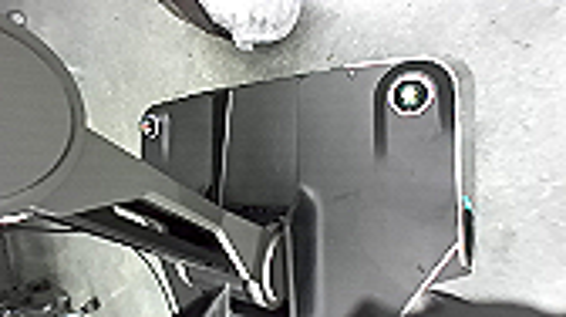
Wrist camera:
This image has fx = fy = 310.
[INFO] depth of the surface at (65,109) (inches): 8.1
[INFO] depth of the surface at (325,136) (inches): 18.2
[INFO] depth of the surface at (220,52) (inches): 35.0
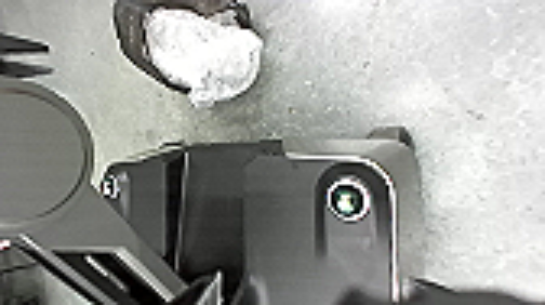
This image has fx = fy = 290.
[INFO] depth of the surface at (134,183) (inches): 24.6
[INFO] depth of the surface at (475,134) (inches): 20.6
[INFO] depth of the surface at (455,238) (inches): 21.8
